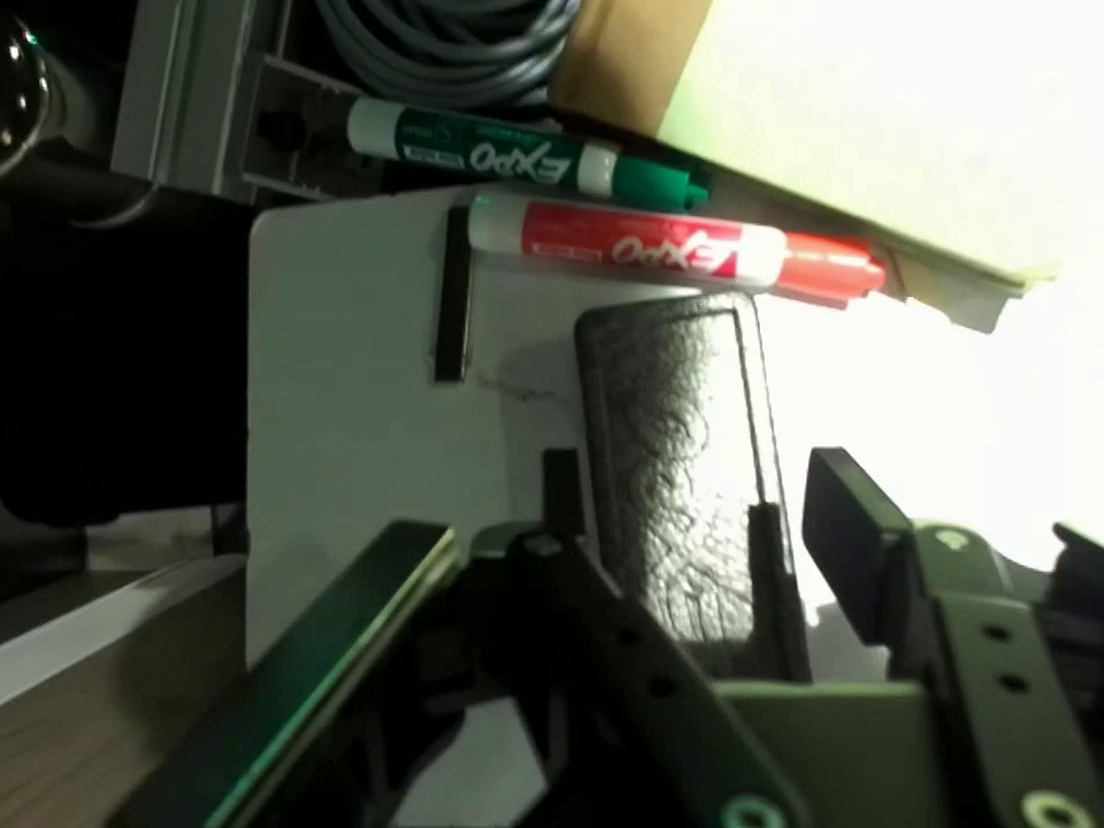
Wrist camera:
Which way does the red marker at (725, 254) travel if it's shoved outward, away from the photo's middle, right or left? Return JSON.
Answer:
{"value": "right"}
With x counting up from the image's left edge, would assigning the red marker at (725, 254)'s x to the green marker at (403, 133) by mistake give an x that is too large or too small? Return JSON.
Answer:
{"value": "too large"}
